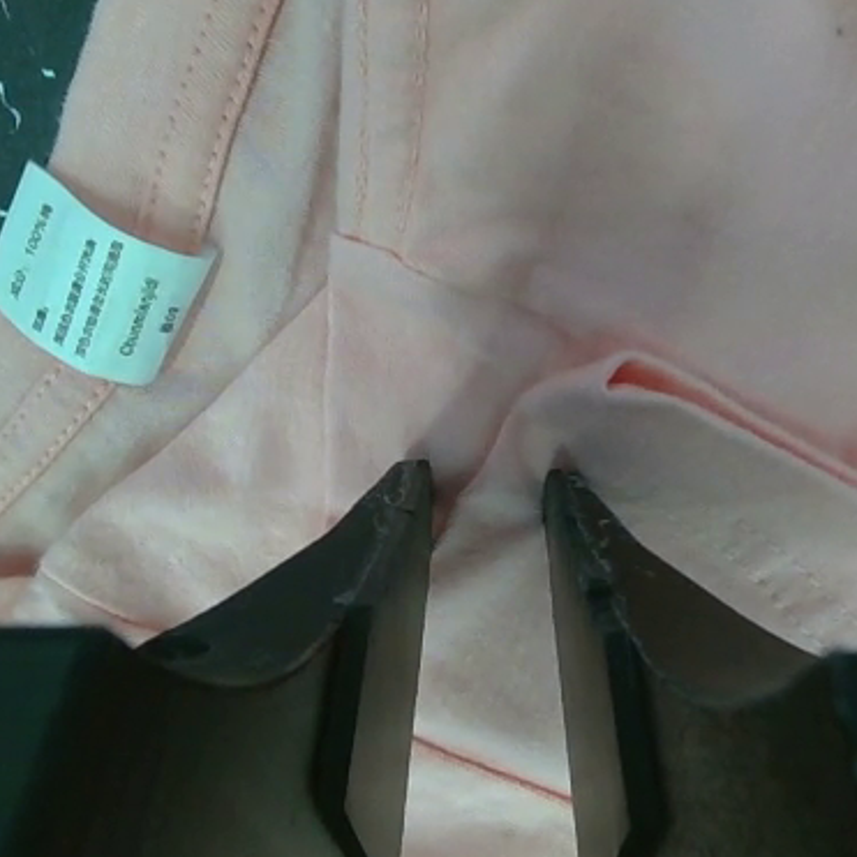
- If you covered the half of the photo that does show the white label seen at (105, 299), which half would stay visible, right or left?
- Right
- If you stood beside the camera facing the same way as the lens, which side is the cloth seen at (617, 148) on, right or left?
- Right
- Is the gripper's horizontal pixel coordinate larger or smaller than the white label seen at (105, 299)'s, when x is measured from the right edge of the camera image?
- Smaller
